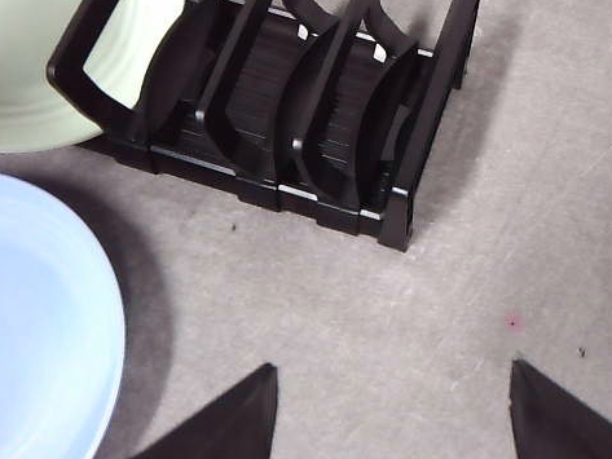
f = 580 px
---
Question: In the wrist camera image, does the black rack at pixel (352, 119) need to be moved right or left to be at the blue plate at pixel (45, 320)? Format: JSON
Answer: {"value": "left"}

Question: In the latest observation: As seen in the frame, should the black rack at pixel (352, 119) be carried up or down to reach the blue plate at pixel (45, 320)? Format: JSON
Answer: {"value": "down"}

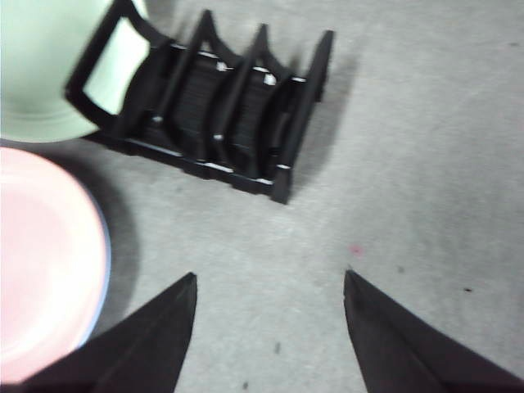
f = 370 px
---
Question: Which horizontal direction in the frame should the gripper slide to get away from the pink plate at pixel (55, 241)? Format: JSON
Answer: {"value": "right"}

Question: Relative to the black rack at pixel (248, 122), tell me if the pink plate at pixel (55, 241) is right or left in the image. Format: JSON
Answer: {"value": "left"}

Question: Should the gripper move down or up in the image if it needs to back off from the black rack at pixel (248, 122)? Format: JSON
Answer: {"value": "down"}

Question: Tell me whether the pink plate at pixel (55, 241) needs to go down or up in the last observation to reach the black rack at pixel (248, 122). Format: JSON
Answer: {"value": "up"}

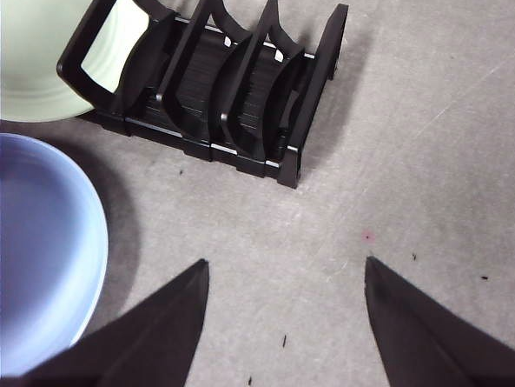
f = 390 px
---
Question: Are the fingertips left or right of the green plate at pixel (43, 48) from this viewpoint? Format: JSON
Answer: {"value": "right"}

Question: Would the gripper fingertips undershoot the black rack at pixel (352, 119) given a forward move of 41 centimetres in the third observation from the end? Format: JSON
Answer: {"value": false}

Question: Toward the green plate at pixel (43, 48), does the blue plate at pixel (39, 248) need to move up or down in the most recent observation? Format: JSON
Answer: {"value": "up"}

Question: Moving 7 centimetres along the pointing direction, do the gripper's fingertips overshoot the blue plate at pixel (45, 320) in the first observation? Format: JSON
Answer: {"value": false}

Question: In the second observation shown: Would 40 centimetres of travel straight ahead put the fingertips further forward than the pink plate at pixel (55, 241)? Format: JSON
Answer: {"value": true}

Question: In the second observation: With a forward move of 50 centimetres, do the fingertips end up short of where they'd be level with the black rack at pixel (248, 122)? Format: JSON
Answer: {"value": false}

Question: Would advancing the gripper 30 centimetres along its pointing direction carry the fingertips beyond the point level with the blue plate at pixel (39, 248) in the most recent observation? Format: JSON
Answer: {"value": true}

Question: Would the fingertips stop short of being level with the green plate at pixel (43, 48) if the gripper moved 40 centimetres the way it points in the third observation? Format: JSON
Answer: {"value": false}

